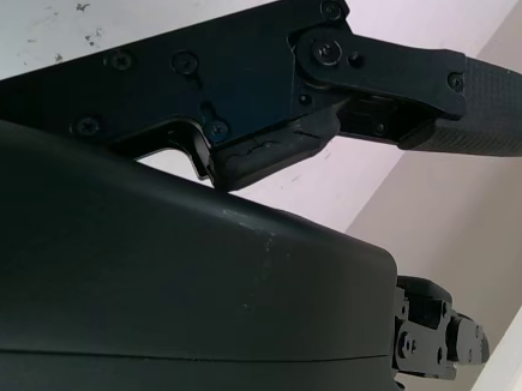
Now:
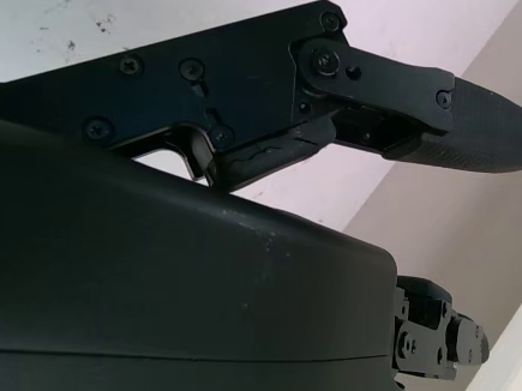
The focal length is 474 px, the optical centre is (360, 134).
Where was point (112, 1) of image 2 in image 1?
[101, 15]
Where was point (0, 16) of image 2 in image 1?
out of view
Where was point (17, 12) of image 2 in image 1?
[4, 24]
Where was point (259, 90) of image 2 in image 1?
moved
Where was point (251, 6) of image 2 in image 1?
hidden
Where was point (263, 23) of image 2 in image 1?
moved
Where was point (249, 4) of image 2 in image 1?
hidden
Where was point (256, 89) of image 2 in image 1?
moved
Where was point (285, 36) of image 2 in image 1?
moved
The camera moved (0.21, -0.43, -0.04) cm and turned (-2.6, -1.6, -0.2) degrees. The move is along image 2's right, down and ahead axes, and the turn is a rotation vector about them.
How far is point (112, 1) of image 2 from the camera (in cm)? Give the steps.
Match in image 1: (101, 15)
Lens distortion: small
With the camera's turn undone = (101, 15) rotated by (2.6, 1.6, 0.2) degrees = (115, -7)
Parallax in y = -7 - 1 = -8 px, too small to triangulate
Depth by eye ~ 24.6 cm
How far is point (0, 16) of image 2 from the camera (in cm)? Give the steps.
Match in image 1: out of view, so can't triangulate
Depth by eye ~ 21.4 cm
